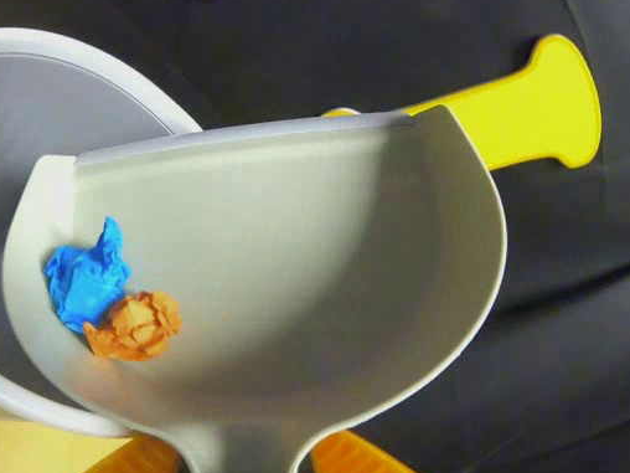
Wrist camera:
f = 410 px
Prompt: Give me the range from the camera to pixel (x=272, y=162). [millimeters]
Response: 175 millimeters

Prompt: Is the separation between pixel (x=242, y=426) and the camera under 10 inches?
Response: Yes

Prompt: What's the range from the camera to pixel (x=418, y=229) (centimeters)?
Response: 16.9 centimeters

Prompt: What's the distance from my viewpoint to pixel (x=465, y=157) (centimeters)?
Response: 16.1 centimeters

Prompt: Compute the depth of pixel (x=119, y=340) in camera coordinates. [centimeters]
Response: 14.0 centimeters

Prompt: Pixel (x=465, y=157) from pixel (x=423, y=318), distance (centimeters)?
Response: 7.8 centimeters

